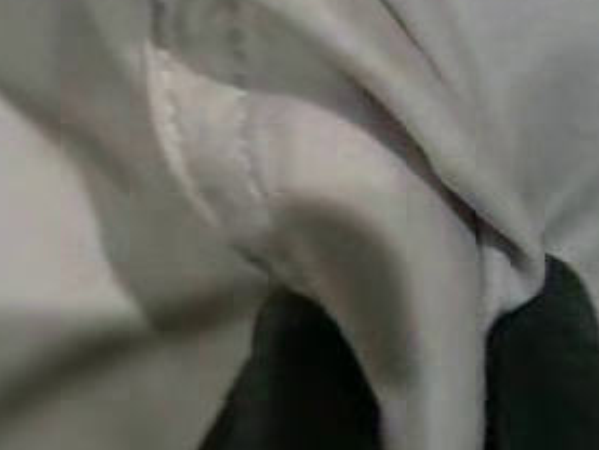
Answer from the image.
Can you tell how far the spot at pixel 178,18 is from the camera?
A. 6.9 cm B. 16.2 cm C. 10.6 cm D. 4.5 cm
A.
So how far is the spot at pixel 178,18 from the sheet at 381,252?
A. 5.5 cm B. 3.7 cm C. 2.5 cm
C.
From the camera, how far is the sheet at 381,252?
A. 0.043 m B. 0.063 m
B.
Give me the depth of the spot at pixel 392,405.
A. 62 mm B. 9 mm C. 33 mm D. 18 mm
A.
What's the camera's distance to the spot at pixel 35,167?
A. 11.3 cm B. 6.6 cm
A.
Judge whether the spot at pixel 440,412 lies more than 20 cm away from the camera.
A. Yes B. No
B.
